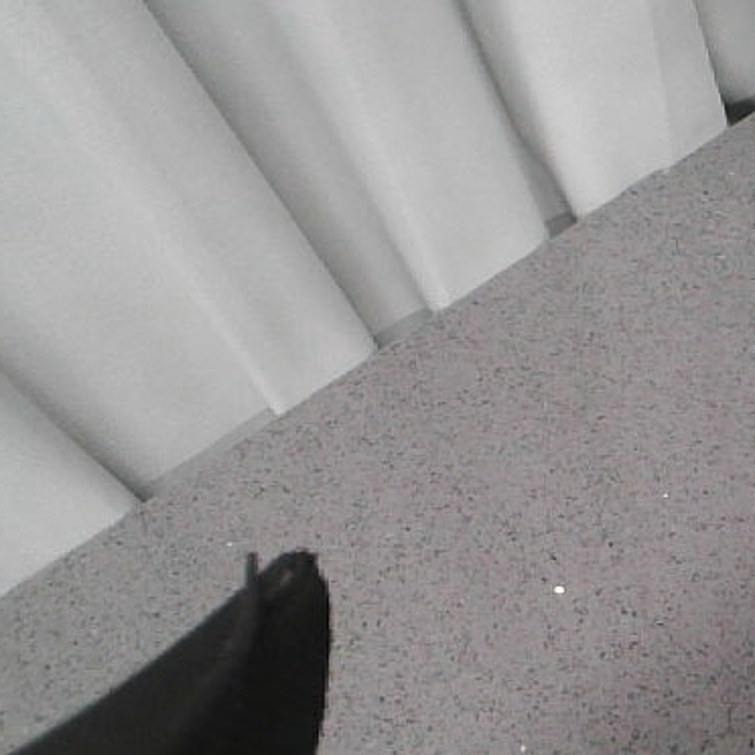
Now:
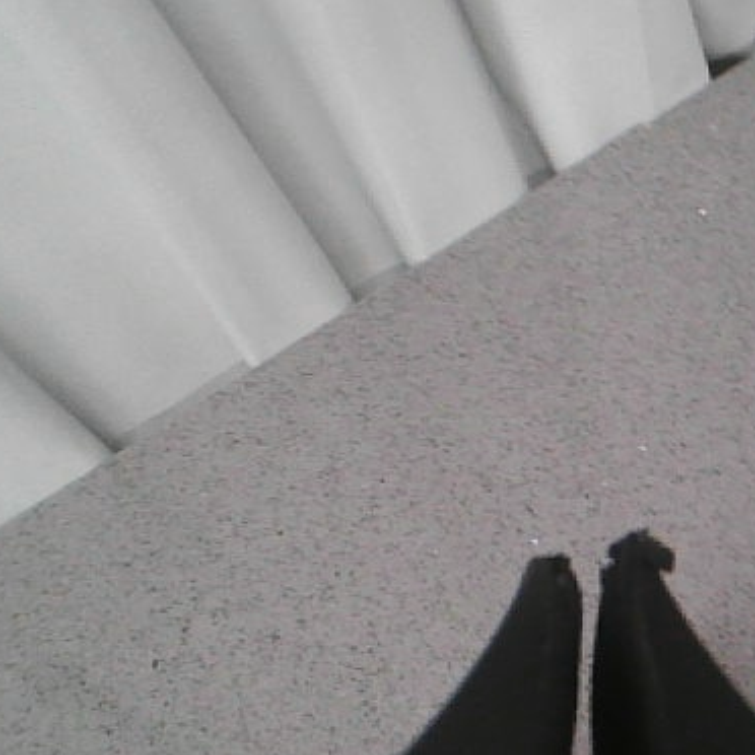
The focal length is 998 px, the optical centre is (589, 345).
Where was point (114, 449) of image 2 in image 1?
[142, 498]
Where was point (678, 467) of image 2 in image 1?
[701, 515]
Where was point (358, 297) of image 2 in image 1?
[382, 343]
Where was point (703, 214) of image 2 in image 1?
[722, 259]
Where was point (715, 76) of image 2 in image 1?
[733, 122]
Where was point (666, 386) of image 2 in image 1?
[688, 433]
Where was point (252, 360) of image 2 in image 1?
[278, 407]
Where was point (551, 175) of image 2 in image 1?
[571, 221]
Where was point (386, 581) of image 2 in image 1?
[412, 630]
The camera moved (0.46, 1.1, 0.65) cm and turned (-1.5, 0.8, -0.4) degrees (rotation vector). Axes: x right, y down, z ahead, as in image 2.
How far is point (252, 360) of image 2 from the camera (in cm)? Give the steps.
Match in image 1: (278, 407)
Lens distortion: small
With the camera's turn undone = (278, 407) rotated by (1.5, -0.8, 0.4) degrees = (263, 379)
Shift in y = 379 - 360 = 19 px
Pixels from centre = 379 - 345 = 34 px
Depth = (focal length × move down - pixels from centre × move ahead) / shift = (998 × 1.1 - 34 × 0.65) / 19 = (1097.8 - 22.1) / 19 = 1075.7 / 19 = 56.6 cm
